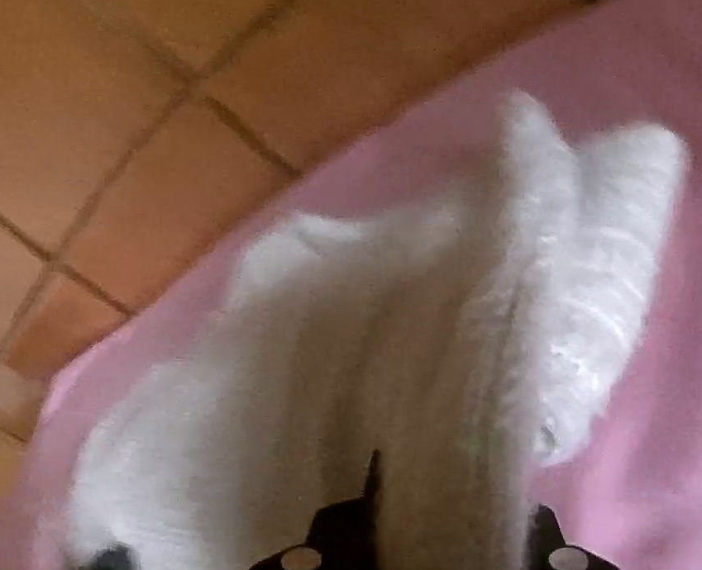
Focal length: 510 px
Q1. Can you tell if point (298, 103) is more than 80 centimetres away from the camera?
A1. No.

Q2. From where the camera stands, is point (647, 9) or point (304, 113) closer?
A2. Going with point (647, 9).

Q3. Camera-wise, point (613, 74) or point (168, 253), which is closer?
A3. Closer: point (613, 74)

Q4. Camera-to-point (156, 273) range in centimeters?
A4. Somewhere near 74.7 centimetres.

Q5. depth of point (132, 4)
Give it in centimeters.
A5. Depth: 47.1 centimetres.

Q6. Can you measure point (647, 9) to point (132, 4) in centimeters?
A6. 50.9 centimetres or so.

